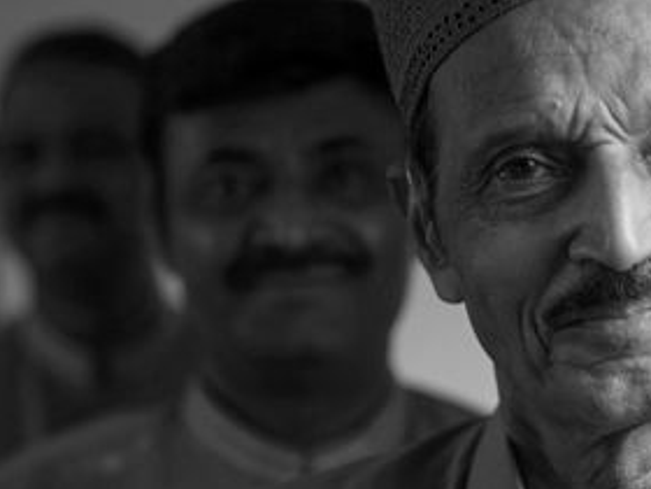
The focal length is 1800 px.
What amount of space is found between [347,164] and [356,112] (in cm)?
3

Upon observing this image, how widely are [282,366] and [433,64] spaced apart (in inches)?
13.6

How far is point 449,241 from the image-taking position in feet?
2.76

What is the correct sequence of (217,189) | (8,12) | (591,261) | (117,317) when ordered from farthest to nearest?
(8,12) → (117,317) → (217,189) → (591,261)

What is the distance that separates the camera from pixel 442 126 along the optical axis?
33.2 inches

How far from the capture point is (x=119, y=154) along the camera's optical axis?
4.91 feet

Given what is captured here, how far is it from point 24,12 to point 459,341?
121 centimetres

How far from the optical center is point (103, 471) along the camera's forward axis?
1.23 meters

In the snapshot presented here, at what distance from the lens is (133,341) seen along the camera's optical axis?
153 centimetres

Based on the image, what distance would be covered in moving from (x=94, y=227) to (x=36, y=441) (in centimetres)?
19

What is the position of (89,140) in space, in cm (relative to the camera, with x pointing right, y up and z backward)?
(-20, 9, -151)

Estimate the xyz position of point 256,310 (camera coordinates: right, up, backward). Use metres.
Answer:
(-0.04, -0.04, -1.12)

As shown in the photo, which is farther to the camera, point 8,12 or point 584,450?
point 8,12

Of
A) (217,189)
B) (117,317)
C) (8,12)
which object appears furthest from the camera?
(8,12)

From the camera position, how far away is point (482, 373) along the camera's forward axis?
4.00 ft

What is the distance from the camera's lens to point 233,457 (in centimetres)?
118

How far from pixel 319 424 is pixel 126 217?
0.41 metres

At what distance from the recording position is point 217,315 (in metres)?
1.15

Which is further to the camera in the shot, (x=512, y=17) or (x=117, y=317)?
(x=117, y=317)

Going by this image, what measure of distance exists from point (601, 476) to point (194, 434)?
44 cm

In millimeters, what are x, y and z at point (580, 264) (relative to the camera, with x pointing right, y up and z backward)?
(110, -9, -778)

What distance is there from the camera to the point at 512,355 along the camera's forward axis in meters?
0.82

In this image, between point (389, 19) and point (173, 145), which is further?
point (173, 145)
